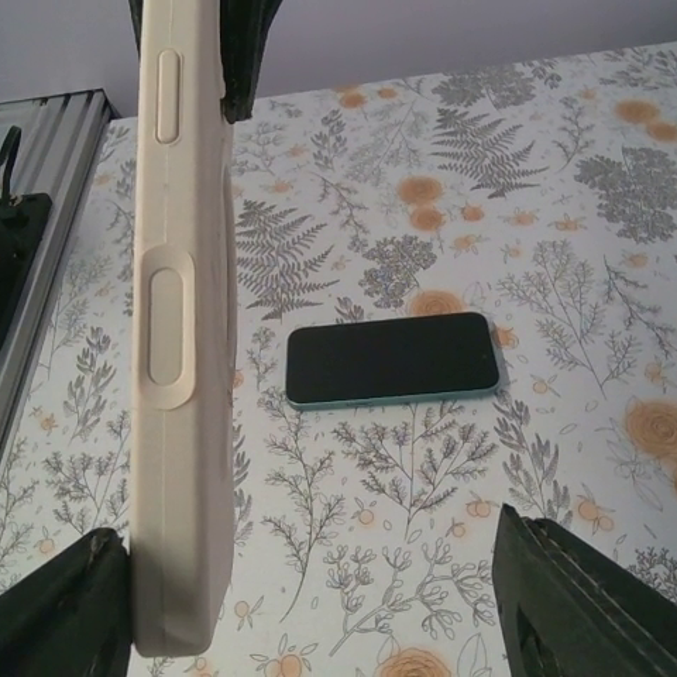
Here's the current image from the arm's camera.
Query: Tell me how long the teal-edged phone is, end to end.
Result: 14.7 cm
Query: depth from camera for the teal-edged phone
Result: 43.0 cm
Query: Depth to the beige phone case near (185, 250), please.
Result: 10.0 cm
